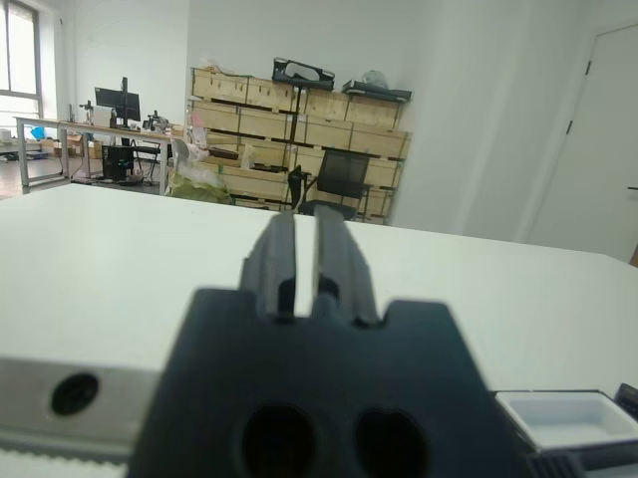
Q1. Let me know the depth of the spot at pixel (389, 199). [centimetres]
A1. The depth is 276.6 centimetres.

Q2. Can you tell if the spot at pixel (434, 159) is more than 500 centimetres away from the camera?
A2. No.

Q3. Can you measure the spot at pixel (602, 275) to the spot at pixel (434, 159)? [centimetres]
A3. I get 206.5 centimetres.

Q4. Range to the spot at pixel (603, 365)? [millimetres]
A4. Estimated at 284 millimetres.

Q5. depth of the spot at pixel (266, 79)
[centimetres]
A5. 266.6 centimetres from the camera.

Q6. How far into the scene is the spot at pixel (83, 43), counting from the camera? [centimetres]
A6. Estimated at 332.9 centimetres.

